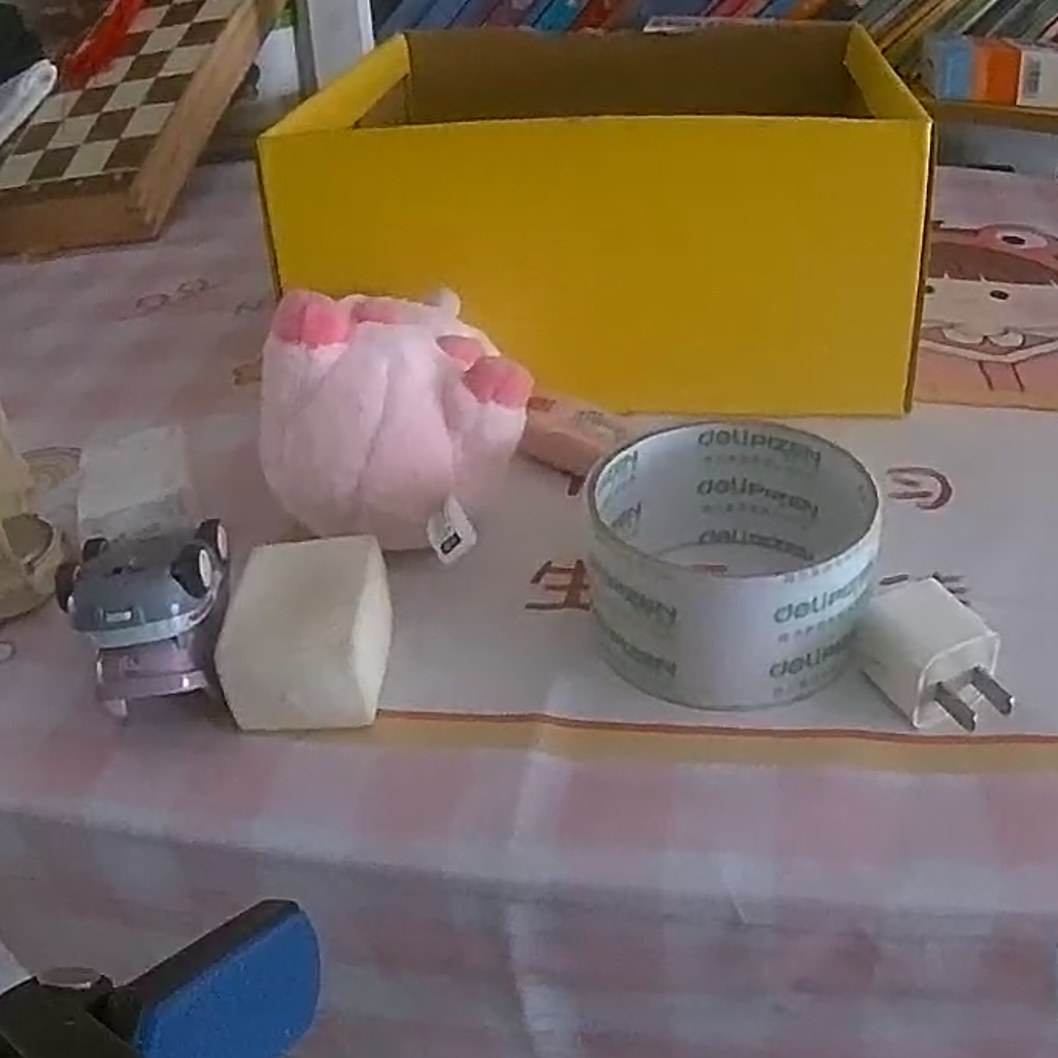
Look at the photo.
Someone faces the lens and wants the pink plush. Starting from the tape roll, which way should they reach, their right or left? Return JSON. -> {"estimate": "right"}
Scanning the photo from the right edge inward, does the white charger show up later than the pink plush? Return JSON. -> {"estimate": "no"}
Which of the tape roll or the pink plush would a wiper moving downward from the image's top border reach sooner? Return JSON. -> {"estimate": "the pink plush"}
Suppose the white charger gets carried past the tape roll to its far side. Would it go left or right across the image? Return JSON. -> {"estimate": "left"}
